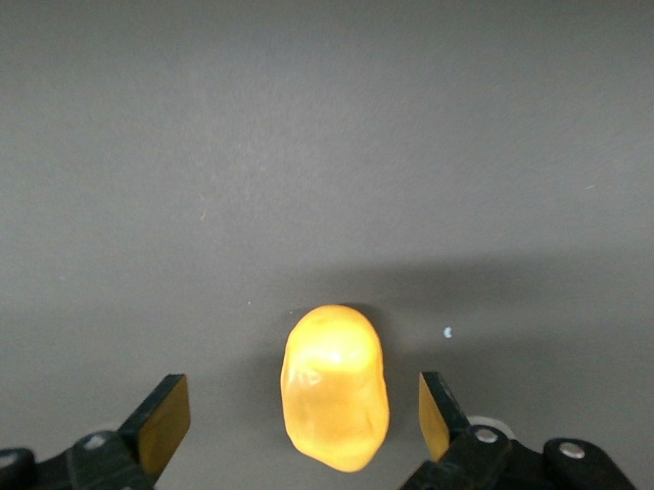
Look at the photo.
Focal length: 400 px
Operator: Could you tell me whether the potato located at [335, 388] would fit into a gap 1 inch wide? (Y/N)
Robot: N
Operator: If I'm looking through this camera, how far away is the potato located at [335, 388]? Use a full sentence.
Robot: From the viewpoint of this photo, the potato located at [335, 388] is 20.2 centimetres away.
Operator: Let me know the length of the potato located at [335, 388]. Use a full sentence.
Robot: The longest visible dimension of the potato located at [335, 388] is 8.8 centimetres.
